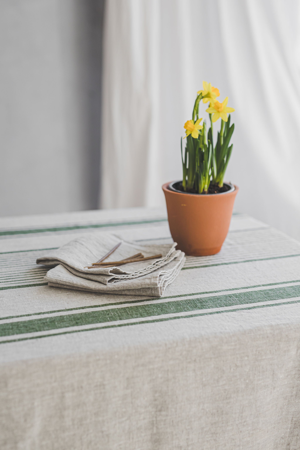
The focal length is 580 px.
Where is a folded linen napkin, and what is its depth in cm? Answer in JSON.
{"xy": [114, 275], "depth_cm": 87.0}
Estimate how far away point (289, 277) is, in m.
0.920
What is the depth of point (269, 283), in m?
0.898
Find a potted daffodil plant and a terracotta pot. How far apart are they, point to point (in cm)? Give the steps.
Potted daffodil plant: pixel (203, 180), depth ~ 98.5 cm
Terracotta pot: pixel (199, 219), depth ~ 97.6 cm
Difference in the image plane ~ 6.8 cm
Depth difference = 98.5 - 97.6 = 0.9 cm
Straight-line distance = sqrt(difference in the image plane**2 + depth difference**2) = sqrt(6.8**2 + 0.9**2) = 6.9 cm
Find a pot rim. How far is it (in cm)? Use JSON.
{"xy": [180, 192], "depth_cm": 97.9}
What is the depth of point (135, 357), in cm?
74.6
